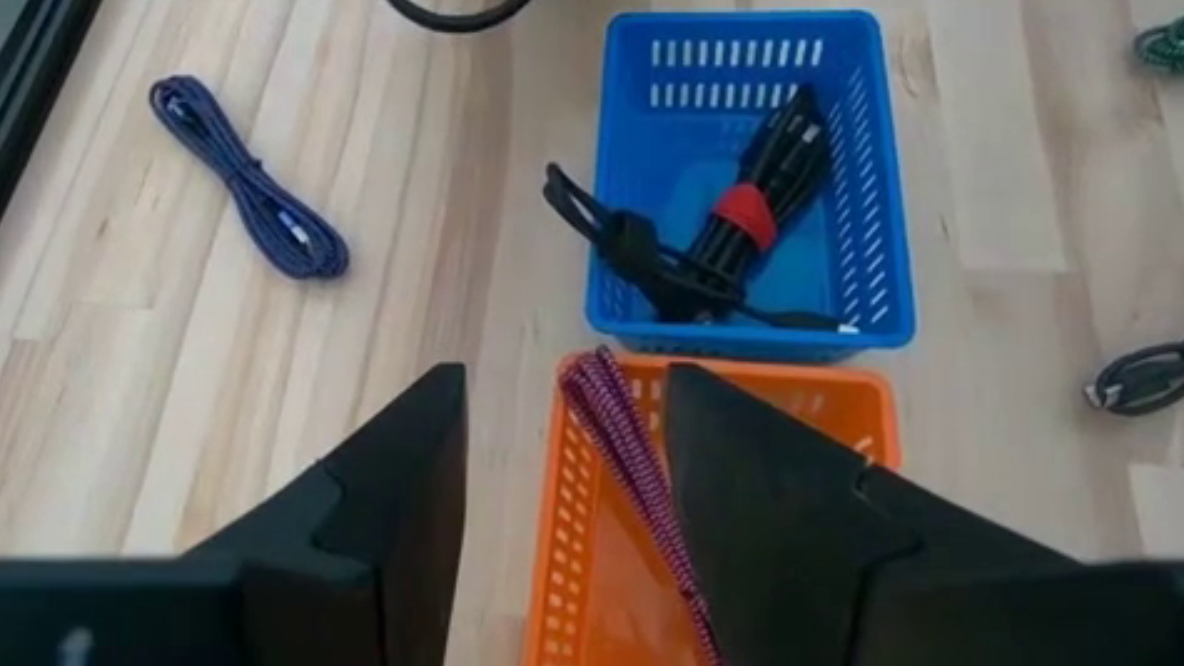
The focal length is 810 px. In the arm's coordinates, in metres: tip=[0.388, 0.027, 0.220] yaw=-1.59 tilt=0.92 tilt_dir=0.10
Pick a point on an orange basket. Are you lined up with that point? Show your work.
Orange basket: at (601, 587)
Going straight down, the gripper lands at: (623, 636)
Gap right in the image ≈ -0.006 m
Gap up in the image ≈ 0.017 m
Image right, in the arm's axes = (cos(yaw), sin(yaw)) = (cos(-1.59), sin(-1.59)) = (-0.019, -1.000)
Image up, in the arm's axes = (-sin(yaw), cos(yaw)) = (1.000, -0.019)
Move = gap right × image right + gap up × image up = -0.006 × (-0.019, -1.000) + 0.017 × (1.000, -0.019) = (0.017, 0.006) m
Target = tip + move = (0.388, 0.027) + (0.017, 0.006) = (0.405, 0.033) m
Distance to move = √(0.017² + 0.006²) = 0.018 m
Lined up (within 0.02 m)? 0.018 < 0.02, so yes
